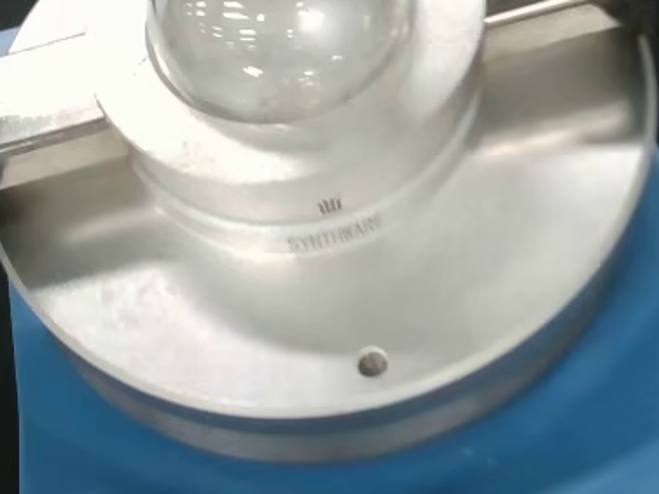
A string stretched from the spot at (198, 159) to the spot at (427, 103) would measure 4 cm.
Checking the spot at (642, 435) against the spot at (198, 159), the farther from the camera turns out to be the spot at (642, 435).
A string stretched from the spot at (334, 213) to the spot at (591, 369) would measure 7 cm.
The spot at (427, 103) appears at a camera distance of 19 cm.
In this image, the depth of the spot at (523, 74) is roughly 22 cm.
